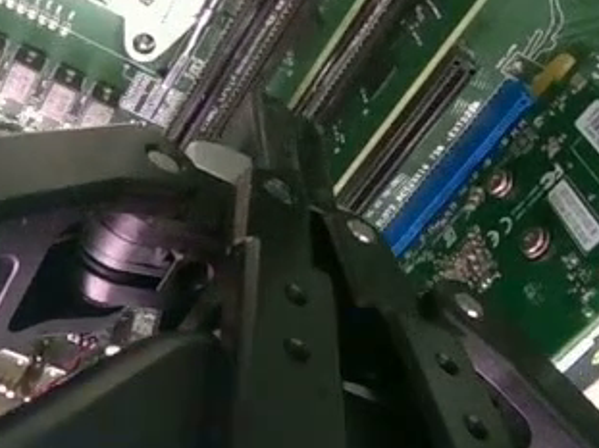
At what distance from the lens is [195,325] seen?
0.102 meters

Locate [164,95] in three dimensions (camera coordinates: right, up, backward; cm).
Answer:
(-3.4, 3.3, -19.0)

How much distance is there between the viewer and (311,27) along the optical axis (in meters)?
0.181

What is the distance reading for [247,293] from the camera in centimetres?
9.3

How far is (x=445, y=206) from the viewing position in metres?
0.202

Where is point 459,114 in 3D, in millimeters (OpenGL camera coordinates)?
(41, 28, -200)

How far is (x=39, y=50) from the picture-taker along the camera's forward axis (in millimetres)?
180

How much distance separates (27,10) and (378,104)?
0.282 ft

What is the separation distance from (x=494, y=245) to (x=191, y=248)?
0.086 meters

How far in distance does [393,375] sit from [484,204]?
0.096m

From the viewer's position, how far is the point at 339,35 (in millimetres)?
181

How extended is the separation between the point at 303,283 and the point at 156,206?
0.026m

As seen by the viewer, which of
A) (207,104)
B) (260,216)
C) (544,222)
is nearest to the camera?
(260,216)

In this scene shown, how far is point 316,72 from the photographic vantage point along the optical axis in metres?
0.188

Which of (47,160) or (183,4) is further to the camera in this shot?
(183,4)

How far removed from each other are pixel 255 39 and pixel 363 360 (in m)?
0.098

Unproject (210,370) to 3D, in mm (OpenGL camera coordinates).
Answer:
(-10, -16, -86)

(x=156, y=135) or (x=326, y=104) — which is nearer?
(x=156, y=135)

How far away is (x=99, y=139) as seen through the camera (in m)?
0.111

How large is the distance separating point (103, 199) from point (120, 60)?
91mm

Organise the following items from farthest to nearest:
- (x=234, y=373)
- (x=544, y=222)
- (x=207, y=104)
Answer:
(x=207, y=104), (x=544, y=222), (x=234, y=373)

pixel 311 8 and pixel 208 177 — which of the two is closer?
pixel 208 177

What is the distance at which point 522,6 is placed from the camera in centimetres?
18.5
